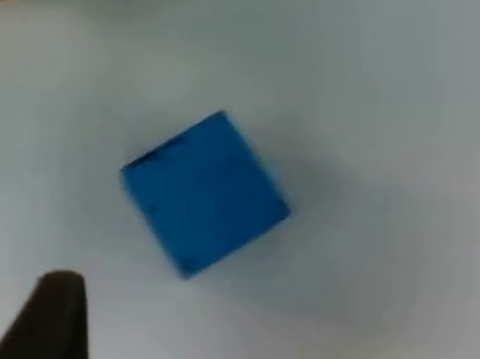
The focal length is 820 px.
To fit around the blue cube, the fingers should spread 50 mm.
